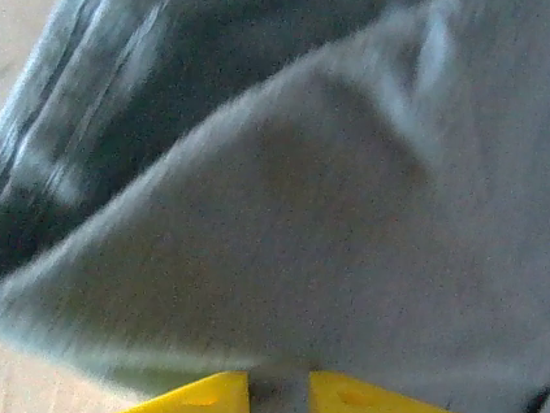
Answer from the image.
[INFO] the spot at <468, 360>/the spot at <53, 25> farther from lens: spot at <468, 360>
[INFO] camera-to-spot at <117, 221> distance (cm): 7.2
[INFO] the spot at <333, 21> z-depth (cm): 7.8
[INFO] the spot at <230, 362> range from camera (cm): 8.5
[INFO] distance from the spot at <230, 362> to the spot at <260, 56> (cm): 5.0
[INFO] distance from the spot at <333, 21> to the spot at <468, 360> (cm): 7.0
[INFO] camera range to the spot at <260, 56> (cm): 7.8
